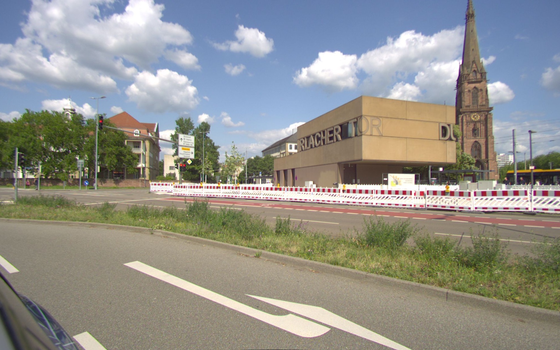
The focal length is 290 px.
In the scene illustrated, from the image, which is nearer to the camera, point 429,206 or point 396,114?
point 429,206

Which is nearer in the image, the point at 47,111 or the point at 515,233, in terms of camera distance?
the point at 515,233

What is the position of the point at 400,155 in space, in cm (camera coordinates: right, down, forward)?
(968, -138, 2252)

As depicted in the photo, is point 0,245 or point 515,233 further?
point 515,233

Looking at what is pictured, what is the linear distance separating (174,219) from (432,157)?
21299mm

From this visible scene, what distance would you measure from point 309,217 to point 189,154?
69.0 feet

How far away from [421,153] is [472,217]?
12.1 meters

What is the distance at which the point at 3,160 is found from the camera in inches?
2664

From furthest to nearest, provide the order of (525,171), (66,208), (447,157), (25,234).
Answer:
(525,171), (447,157), (66,208), (25,234)

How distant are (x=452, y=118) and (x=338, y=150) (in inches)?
384

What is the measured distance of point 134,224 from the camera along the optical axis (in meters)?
8.36

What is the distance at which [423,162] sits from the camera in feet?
76.0

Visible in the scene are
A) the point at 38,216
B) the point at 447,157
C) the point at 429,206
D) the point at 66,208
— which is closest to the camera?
the point at 38,216

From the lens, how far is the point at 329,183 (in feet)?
86.0

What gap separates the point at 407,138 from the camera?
2276 centimetres

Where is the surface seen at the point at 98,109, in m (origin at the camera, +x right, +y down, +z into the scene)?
(-24.15, -8.47, 39.59)

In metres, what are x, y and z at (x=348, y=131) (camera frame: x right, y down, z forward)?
(6.01, -3.37, 23.85)

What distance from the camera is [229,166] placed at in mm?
33401

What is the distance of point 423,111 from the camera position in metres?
23.3

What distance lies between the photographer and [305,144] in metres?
31.5

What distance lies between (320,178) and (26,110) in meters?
80.1

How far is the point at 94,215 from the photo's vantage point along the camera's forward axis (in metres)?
11.8

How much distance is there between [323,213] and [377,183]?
13935mm
